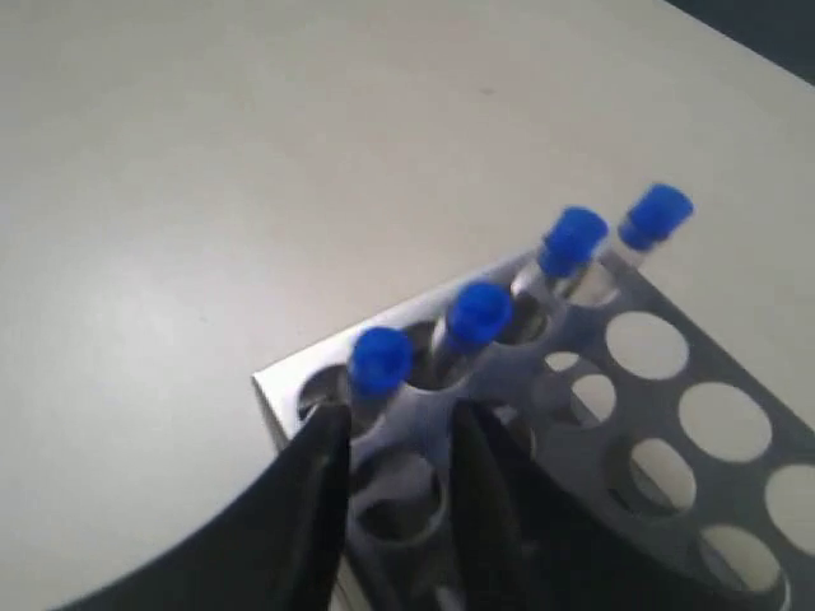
How far is the blue cap near [664, 209] from my fingertips?

8.8 cm

